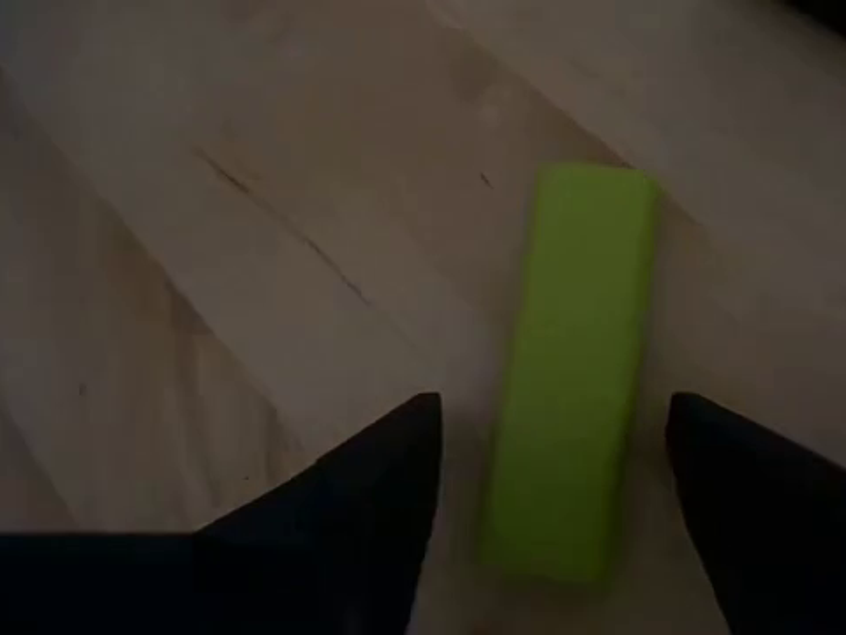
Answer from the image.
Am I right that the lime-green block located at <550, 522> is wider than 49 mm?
no

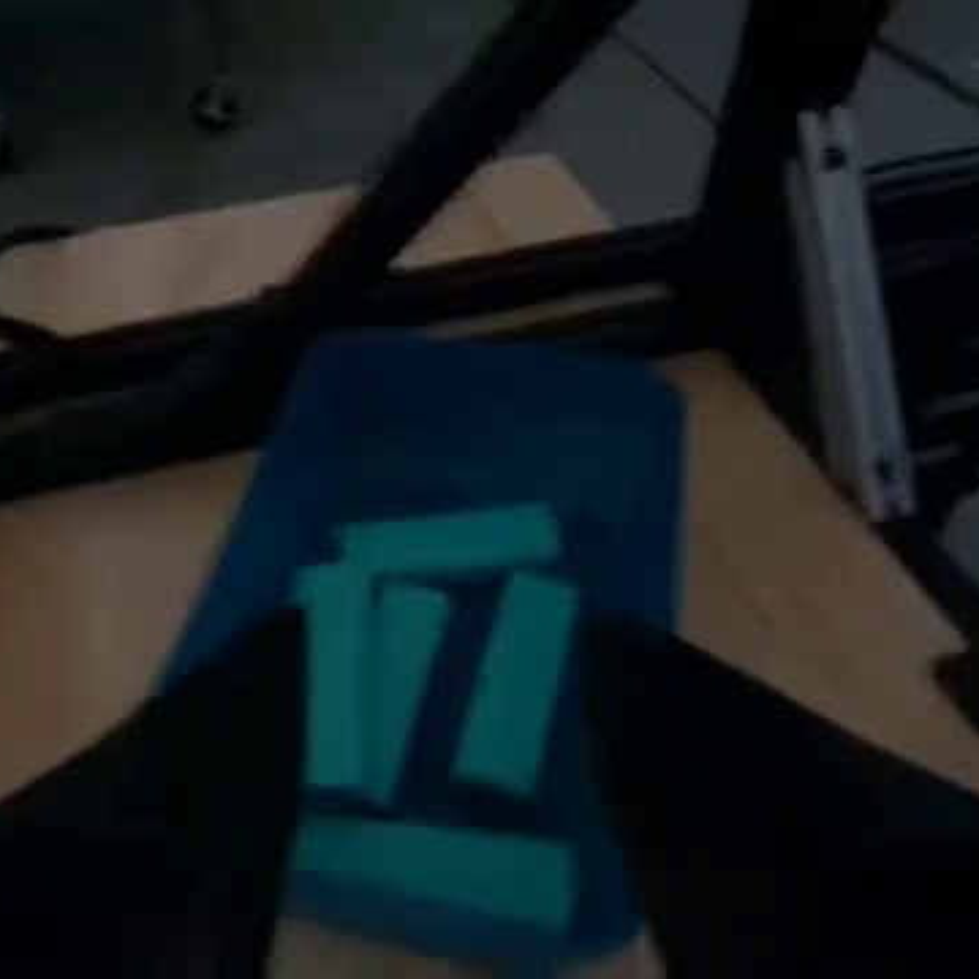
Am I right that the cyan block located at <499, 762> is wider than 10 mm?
yes

